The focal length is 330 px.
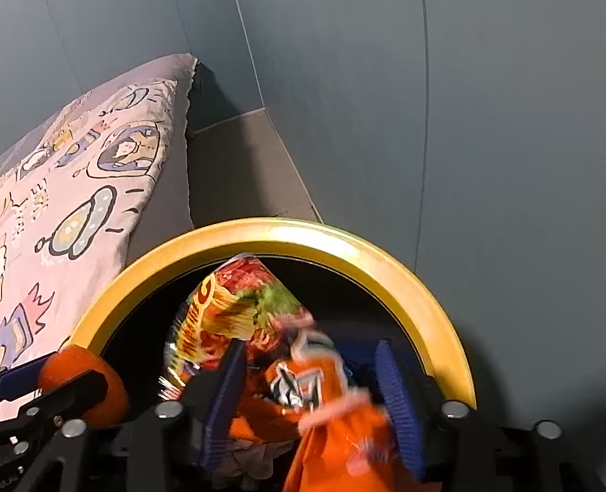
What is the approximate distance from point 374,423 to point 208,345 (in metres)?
0.075

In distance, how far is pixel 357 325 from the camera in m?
0.229

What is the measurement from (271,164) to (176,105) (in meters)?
0.489

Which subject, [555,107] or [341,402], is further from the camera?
[555,107]

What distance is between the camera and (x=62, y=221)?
455mm

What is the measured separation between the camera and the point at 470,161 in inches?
8.49

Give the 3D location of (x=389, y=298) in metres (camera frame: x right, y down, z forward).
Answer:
(0.051, 0.031, 0.191)

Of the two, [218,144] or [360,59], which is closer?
[360,59]

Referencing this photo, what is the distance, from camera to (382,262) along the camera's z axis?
0.197 meters

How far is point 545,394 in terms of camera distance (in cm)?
18.4

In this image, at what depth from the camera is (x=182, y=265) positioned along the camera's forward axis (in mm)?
242

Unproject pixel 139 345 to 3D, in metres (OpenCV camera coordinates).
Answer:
(-0.131, 0.078, 0.235)

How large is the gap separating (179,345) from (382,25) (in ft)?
0.983

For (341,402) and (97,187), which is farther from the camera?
(97,187)

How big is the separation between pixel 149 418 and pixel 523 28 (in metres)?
0.220

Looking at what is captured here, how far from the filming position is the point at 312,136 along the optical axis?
757 millimetres

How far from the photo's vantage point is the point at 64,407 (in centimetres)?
11.1

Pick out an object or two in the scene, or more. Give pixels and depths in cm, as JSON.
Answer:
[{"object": "orange snack wrappers", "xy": [340, 476], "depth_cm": 6.6}]
